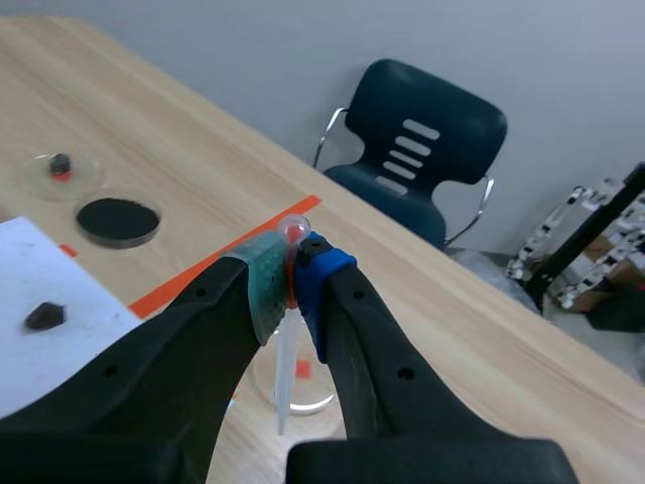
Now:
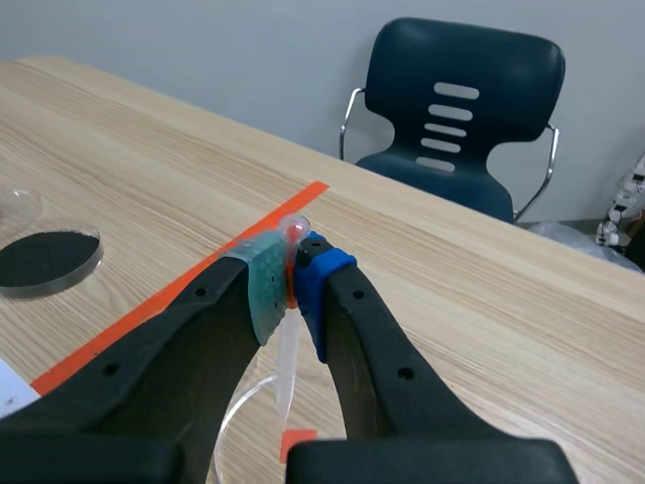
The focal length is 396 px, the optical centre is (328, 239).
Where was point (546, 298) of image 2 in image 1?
[457, 308]
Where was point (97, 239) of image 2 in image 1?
[153, 212]
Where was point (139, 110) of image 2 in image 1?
[168, 99]
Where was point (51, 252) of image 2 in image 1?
[121, 215]
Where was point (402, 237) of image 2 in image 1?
[370, 249]
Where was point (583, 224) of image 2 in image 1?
[497, 257]
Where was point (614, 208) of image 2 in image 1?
[523, 249]
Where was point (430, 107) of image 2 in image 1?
[397, 138]
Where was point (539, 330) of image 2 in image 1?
[448, 326]
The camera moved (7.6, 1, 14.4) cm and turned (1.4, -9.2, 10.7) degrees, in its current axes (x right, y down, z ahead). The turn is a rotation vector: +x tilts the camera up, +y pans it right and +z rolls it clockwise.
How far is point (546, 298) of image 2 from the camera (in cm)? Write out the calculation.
In image 1: (457, 308)
Lens distortion: small
With the camera's turn undone = (457, 308) rotated by (-1.4, 9.2, -10.7) degrees = (545, 290)
Parallax in y = 290 - 298 = -8 px, too small to triangulate
Depth ≈ 34.7 cm
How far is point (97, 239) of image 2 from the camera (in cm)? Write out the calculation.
In image 1: (153, 212)
Lens distortion: small
With the camera's turn undone = (153, 212) rotated by (-1.4, 9.2, -10.7) degrees = (223, 248)
Parallax in x = 223 - 97 = 126 px
Pixels from centre = 223 - 328 = -105 px
Depth = (focal length · move right - pixels from centre · move ahead) / parallax = (396 · 7.6 - (-105) · 14.4) / 126 = (3009.6 - (-1512)) / 126 = 4521.6 / 126 = 35.9 cm
